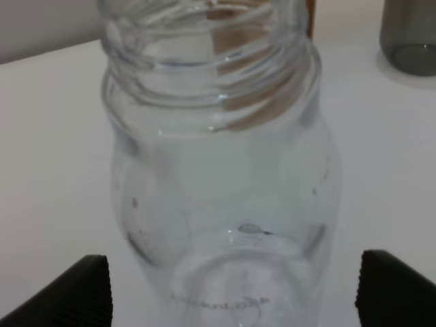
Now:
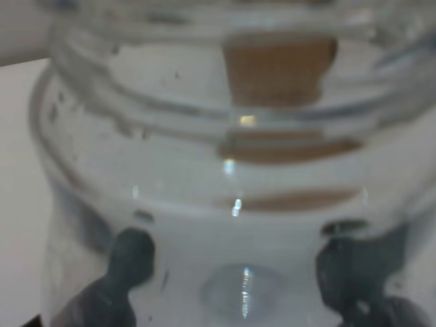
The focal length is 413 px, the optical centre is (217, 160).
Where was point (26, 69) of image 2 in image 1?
[46, 63]
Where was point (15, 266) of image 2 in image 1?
[65, 212]
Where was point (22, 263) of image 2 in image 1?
[70, 209]
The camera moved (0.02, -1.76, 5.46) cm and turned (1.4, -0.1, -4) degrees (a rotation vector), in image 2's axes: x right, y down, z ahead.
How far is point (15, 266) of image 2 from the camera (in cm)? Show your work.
Same point in image 1: (65, 212)
Lens distortion: small
Corrected for the turn = (65, 212) rotated by (-1.4, 0.1, 4) degrees = (62, 211)
Disparity in y = 211 - 266 = -55 px
Pixels from centre = 211 - 160 = 51 px
Depth = (focal length * move down - pixels from centre * move ahead) / disparity = (413 * (-1.76) - 51 * 5.46) / (-55) = (-726.88 - 278.46) / (-55) = -1005.34 / (-55) = 18.3 cm
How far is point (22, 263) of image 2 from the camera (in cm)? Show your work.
Same point in image 1: (70, 209)
Lens distortion: small
Corrected for the turn = (70, 209) rotated by (-1.4, 0.1, 4) degrees = (67, 209)
Disparity in y = 209 - 263 = -54 px
Pixels from centre = 209 - 160 = 49 px
Depth = (focal length * move down - pixels from centre * move ahead) / disparity = (413 * (-1.76) - 49 * 5.46) / (-54) = (-726.88 - 267.54) / (-54) = -994.42 / (-54) = 18.4 cm
